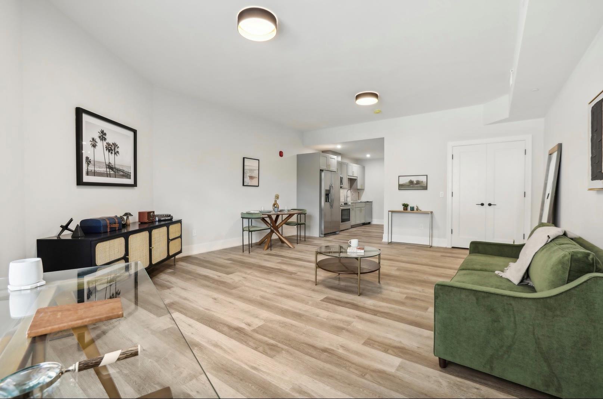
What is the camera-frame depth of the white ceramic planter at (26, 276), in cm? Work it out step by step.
Opposite edges: (8, 281), (45, 281)
True span across the line of sight ~ 19.2 cm
Span in the image = 45 - 8 = 37 px
Focal length ~ 280 px
Distance from the camera = focal length * true span / span in the image = 280 * 19.2 / 37 = 145.3 cm
